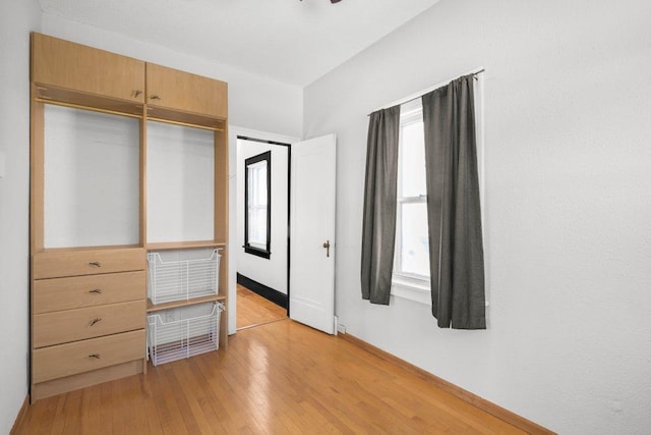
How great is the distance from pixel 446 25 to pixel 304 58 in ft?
4.66

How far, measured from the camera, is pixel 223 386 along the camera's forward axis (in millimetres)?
2330

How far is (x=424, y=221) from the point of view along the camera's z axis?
258 cm

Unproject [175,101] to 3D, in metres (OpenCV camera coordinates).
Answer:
(-1.26, -0.97, 2.66)

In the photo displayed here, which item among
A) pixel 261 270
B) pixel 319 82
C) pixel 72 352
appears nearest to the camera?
pixel 72 352

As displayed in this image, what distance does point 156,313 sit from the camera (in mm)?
2957

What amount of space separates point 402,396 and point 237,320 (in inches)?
87.4

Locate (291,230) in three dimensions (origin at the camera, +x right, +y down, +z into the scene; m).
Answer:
(-0.41, 0.16, 3.82)

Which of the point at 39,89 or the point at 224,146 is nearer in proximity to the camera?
the point at 39,89

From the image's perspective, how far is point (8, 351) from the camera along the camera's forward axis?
1.70 m

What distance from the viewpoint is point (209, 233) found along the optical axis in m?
3.27

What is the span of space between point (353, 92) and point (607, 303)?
2.59 metres

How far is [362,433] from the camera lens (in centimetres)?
185

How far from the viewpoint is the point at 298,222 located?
3.71m

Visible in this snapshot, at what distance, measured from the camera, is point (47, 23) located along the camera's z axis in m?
2.50

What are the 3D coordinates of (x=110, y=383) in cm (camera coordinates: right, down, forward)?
(-161, 124, 238)

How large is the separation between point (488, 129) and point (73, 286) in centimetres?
302

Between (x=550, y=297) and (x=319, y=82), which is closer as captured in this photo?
(x=550, y=297)

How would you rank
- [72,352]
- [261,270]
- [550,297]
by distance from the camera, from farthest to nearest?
[261,270]
[72,352]
[550,297]

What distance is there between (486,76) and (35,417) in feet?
11.7

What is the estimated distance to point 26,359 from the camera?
2.07 m

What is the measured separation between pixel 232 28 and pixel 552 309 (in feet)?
10.2

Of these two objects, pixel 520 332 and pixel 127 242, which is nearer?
pixel 520 332
